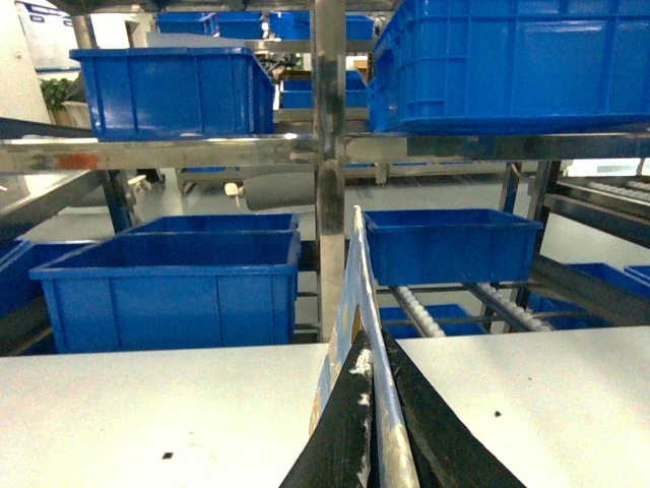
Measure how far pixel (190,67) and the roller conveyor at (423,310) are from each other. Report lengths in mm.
712 millimeters
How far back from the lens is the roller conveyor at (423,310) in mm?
958 millimeters
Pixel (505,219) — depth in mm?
1261 millimeters
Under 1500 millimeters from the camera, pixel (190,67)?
Yes
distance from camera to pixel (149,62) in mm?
778 millimeters
